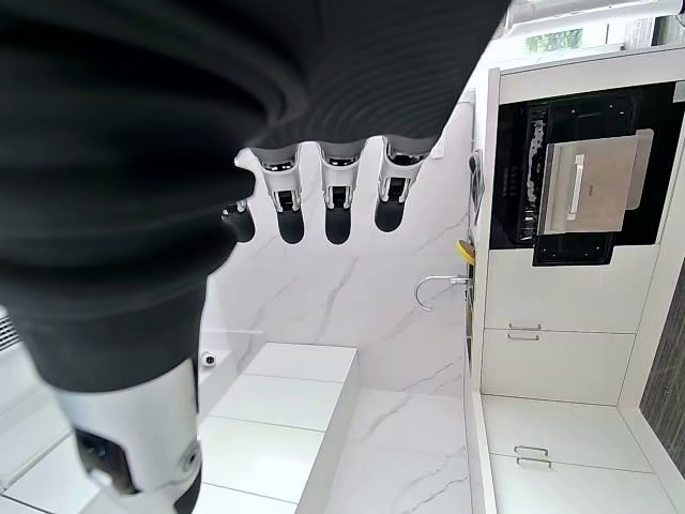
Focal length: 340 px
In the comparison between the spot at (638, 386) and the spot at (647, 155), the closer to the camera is the spot at (647, 155).
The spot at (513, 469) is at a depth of 1.33 m.
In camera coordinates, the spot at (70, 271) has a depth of 0.05 m.
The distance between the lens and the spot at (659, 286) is 1.28 m.
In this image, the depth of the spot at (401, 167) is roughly 0.13 m.
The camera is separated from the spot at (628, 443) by 1.38 m.
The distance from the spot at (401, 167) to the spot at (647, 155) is 1.32 m.
